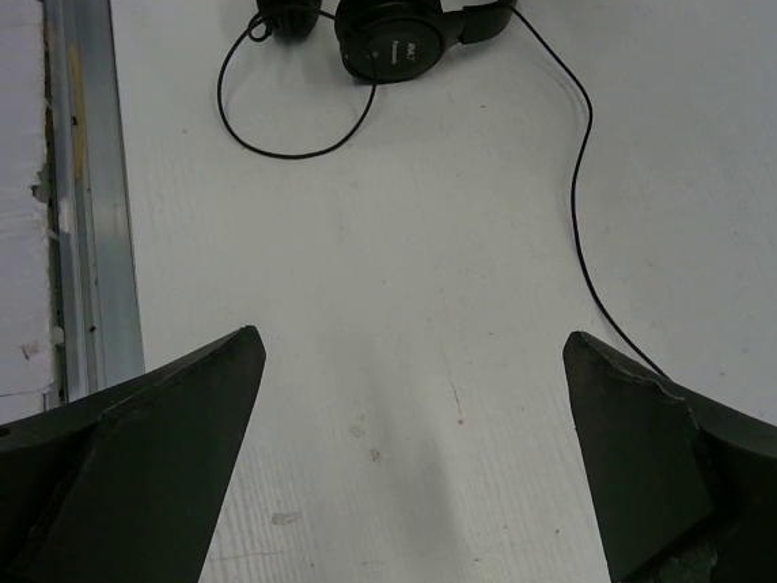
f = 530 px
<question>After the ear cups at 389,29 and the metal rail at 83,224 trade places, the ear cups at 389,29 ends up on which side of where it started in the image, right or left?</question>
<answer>Left</answer>
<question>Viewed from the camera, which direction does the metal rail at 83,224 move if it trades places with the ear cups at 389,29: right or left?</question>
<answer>Right</answer>
